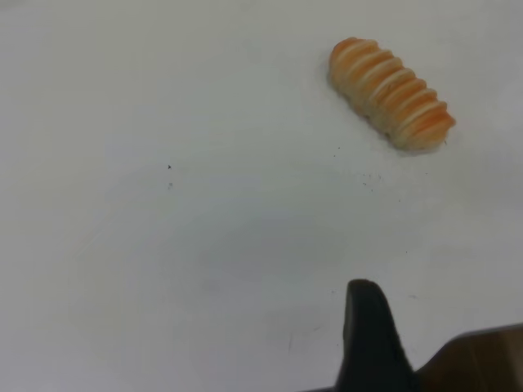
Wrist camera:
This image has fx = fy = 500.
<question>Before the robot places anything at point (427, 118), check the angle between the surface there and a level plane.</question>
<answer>Approximately 16°</answer>
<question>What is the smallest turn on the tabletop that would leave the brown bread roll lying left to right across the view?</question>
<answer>Approximately 56°</answer>
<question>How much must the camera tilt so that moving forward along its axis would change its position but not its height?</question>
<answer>Approximately 62°</answer>
